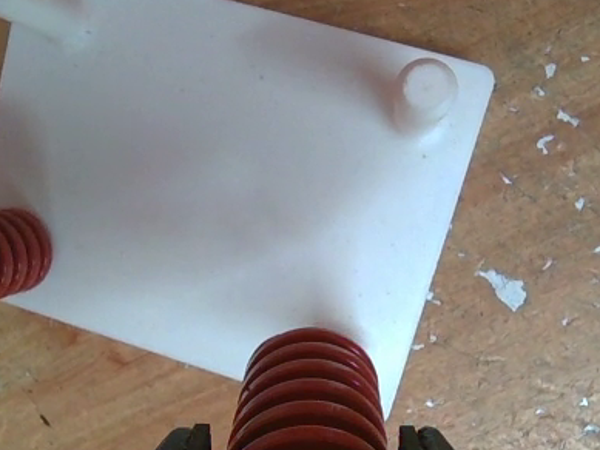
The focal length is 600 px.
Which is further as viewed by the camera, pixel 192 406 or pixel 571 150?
pixel 192 406

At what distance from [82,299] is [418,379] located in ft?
0.398

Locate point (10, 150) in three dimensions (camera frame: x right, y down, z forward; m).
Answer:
(-0.101, -0.026, 0.210)

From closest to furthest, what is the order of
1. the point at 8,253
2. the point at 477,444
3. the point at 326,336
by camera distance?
the point at 326,336, the point at 8,253, the point at 477,444

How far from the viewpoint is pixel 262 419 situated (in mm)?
97

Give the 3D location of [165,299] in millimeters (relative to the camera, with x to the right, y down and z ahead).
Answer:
(-46, 26, 207)

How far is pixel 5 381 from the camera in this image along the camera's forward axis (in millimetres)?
233

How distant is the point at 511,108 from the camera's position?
19.7 cm

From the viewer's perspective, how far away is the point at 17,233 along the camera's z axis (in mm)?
197

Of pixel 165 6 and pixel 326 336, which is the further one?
pixel 165 6

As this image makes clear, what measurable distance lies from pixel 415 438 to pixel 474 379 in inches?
5.18

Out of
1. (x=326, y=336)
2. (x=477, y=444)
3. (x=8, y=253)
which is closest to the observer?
(x=326, y=336)

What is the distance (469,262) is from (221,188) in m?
0.087

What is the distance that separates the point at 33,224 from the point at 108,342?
53 millimetres

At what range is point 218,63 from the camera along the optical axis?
7.74 inches

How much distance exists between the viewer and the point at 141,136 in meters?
0.203

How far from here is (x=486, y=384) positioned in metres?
0.205

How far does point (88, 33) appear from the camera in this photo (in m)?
0.202

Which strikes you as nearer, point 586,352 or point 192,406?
point 586,352

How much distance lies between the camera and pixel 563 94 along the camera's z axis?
19.5 centimetres

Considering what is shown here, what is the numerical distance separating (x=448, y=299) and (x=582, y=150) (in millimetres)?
65

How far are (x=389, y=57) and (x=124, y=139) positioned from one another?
9.1 cm

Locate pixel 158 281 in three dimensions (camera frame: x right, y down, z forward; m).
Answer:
(-0.049, 0.019, 0.206)
